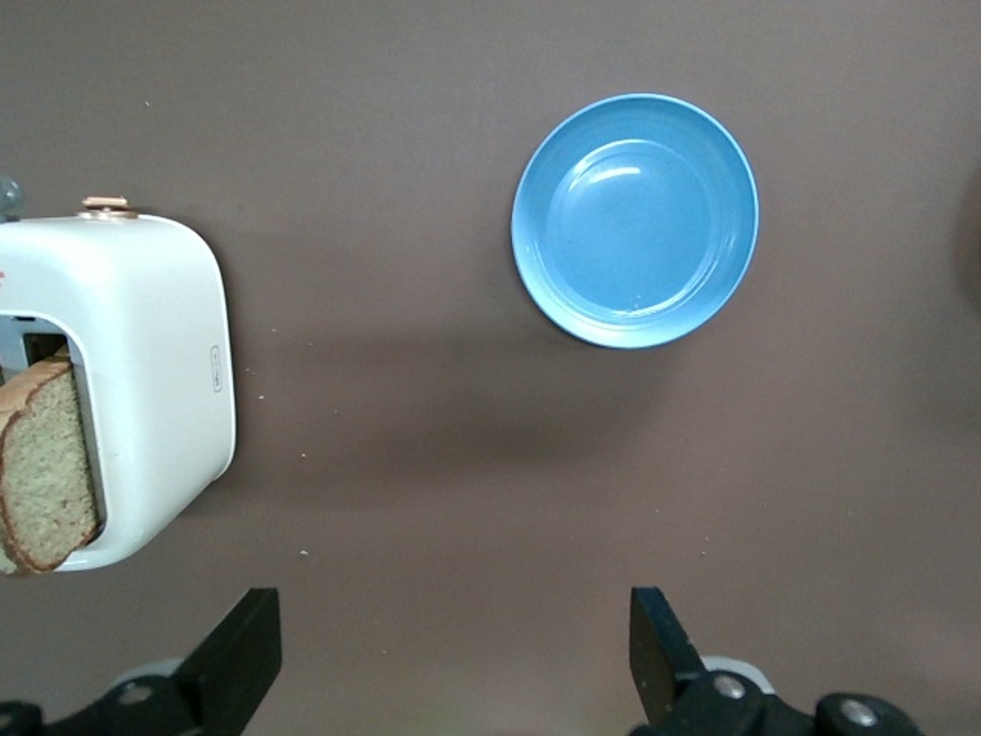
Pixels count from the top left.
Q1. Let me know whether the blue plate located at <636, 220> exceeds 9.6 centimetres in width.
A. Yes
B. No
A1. A

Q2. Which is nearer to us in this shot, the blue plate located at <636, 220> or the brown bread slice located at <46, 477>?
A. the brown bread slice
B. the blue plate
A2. A

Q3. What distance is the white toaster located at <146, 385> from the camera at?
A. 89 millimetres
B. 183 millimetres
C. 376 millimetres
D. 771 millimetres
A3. C

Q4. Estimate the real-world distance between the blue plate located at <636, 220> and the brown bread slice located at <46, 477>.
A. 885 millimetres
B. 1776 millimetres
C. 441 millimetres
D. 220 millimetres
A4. C

